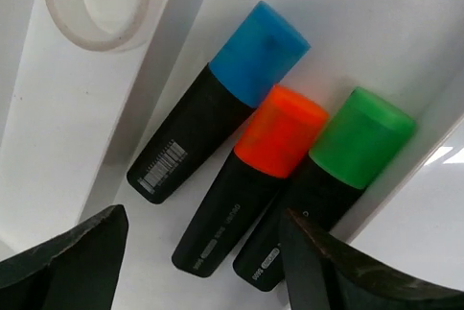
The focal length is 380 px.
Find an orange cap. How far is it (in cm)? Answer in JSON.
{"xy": [287, 122], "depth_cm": 14.8}
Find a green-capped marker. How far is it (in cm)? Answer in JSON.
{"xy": [368, 131], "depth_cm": 13.7}
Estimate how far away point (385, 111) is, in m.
0.134
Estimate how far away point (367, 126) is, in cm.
13.7
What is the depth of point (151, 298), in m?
0.231
